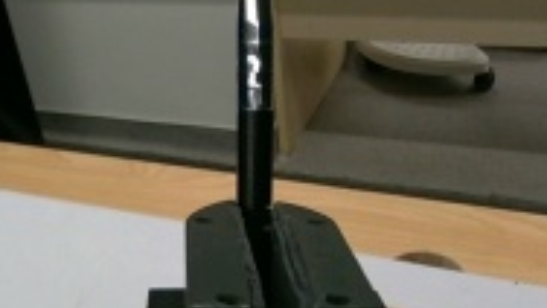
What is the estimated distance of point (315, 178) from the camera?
5.306 feet

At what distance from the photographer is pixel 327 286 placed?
81 mm

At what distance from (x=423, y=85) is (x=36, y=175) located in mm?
1577

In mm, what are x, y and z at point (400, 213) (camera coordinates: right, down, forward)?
(91, 45, 476)

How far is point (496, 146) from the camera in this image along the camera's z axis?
5.455 ft

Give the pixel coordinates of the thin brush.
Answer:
[254,45]

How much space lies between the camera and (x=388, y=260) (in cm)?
40.5

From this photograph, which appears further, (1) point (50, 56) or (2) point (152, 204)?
(1) point (50, 56)

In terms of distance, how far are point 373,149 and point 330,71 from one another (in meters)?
0.399

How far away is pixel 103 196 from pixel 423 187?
112.8cm

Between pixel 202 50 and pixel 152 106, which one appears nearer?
pixel 202 50

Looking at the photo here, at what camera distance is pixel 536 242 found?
439 mm

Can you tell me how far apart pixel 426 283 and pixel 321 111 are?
1533 millimetres

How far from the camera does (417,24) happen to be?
1.443m

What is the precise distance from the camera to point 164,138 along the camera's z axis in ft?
5.767

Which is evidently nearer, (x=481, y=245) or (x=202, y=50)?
(x=481, y=245)

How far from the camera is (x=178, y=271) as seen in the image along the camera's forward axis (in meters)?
0.408

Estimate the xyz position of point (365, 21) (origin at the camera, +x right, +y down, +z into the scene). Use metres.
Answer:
(0.198, -0.291, 1.476)
